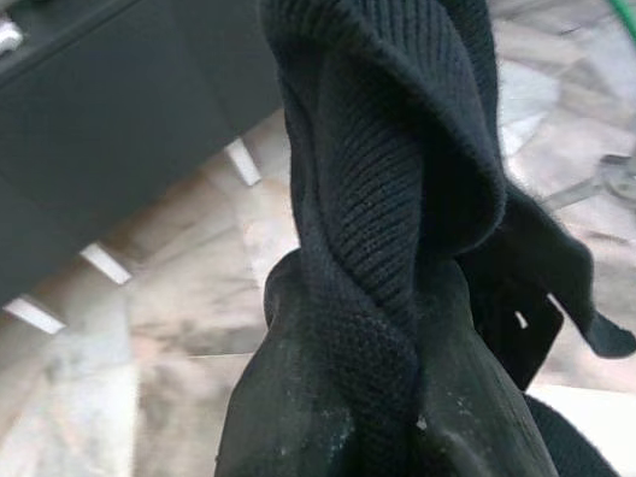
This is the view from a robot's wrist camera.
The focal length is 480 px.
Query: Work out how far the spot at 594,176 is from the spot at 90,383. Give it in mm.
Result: roughly 957 millimetres
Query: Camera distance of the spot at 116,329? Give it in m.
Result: roughly 1.024 metres
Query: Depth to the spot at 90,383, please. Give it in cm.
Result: roughly 96.4 centimetres
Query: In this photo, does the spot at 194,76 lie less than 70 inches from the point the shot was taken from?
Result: yep
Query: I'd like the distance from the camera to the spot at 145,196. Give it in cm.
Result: roughly 90.3 centimetres
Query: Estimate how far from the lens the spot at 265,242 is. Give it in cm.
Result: roughly 102.9 centimetres
